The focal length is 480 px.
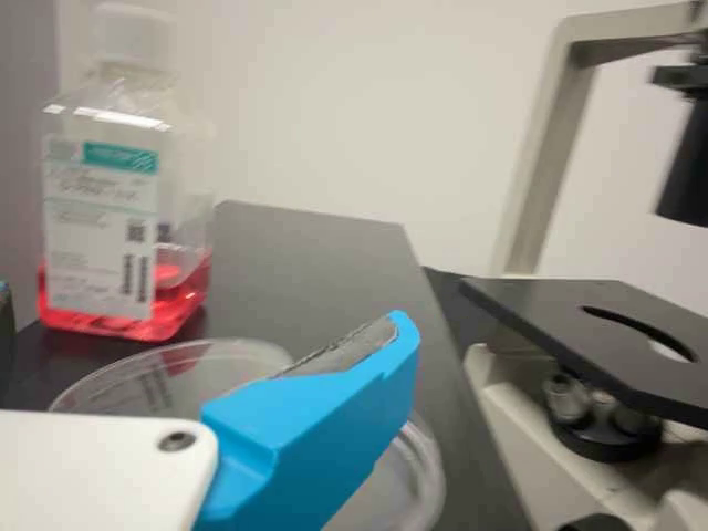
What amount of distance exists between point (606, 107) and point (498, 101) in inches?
8.13

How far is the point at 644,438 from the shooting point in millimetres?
309

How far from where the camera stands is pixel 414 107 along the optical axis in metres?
0.977

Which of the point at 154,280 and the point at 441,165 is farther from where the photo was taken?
the point at 441,165

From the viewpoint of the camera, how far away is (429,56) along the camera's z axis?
37.27 inches

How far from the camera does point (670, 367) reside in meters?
0.271

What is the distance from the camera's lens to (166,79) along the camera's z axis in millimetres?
248

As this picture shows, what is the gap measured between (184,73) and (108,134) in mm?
844

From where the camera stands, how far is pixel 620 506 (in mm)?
285

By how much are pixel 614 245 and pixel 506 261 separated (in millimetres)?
745

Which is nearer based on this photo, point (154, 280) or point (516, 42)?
point (154, 280)

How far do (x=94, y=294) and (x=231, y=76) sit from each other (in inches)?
32.72

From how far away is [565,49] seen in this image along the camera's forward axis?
1.225ft

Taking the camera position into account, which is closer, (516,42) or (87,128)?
(87,128)

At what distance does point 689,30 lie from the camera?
286 mm

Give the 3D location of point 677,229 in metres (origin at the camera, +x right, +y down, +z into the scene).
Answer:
(0.687, -0.077, 1.020)

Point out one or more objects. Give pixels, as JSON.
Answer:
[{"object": "lid", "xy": [154, 376]}]

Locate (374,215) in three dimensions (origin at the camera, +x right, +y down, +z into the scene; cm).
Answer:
(5.5, -11.3, 105.4)
